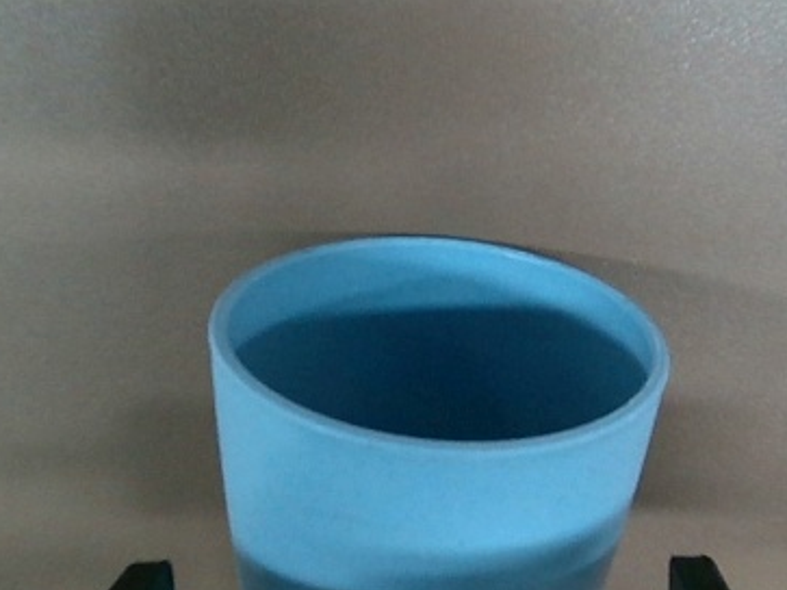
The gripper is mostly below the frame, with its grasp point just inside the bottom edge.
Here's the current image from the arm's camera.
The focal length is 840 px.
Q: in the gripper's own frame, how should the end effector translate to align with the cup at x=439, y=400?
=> Right: 2 mm, up: 29 mm
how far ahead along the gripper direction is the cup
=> 26 mm
